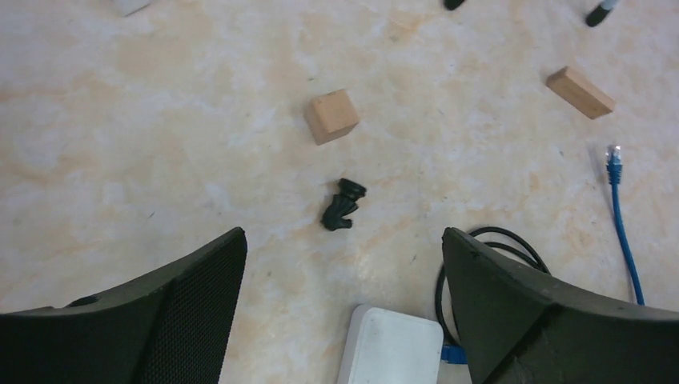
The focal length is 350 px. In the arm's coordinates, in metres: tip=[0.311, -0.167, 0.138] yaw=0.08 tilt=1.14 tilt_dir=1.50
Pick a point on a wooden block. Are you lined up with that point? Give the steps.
Wooden block: pixel (569, 84)
Where the gripper would land, going straight down: (292, 255)
Error right in the image ≈ 0.293 m
Error up in the image ≈ 0.191 m
Image right, in the arm's axes = (cos(yaw), sin(yaw)) = (cos(0.08), sin(0.08)) = (0.997, 0.080)
Image up, in the arm's axes = (-sin(yaw), cos(yaw)) = (-0.080, 0.997)
Move = error right * image right + error up * image up = 0.293 * (0.997, 0.080) + 0.191 * (-0.080, 0.997) = (0.277, 0.214) m
Goal = tip + move = (0.311, -0.167) + (0.277, 0.214) = (0.588, 0.047) m
Distance to move = sqrt(0.277^2 + 0.214^2) = 0.350 m
Lined up (within 0.02 m)? 0.350 >= 0.02, so no
